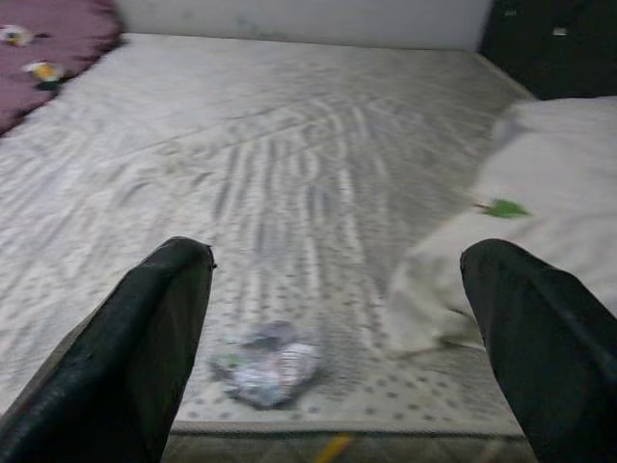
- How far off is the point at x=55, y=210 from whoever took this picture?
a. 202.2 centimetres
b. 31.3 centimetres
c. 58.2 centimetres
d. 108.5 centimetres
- c
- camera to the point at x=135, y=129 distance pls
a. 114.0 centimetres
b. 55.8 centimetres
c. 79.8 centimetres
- c
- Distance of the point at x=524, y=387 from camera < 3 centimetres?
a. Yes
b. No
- b
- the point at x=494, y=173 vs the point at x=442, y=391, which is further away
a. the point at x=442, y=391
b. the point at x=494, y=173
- b
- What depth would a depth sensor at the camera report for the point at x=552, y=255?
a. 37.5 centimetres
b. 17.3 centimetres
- a
